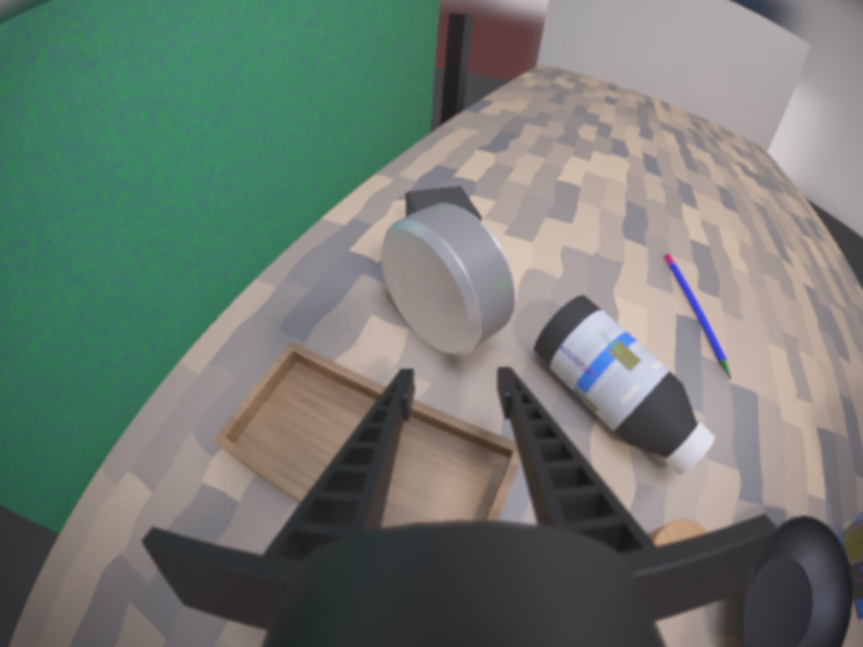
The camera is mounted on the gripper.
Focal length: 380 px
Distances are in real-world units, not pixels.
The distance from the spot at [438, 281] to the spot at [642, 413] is 126 millimetres.
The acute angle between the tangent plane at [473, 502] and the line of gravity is 90°.
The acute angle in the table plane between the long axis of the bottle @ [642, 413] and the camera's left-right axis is 55°.
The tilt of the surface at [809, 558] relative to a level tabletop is 33°.
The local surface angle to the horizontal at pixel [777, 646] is 0°.
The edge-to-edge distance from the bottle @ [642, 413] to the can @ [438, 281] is 19 millimetres.
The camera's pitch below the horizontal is 50°.
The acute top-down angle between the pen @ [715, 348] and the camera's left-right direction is 89°.
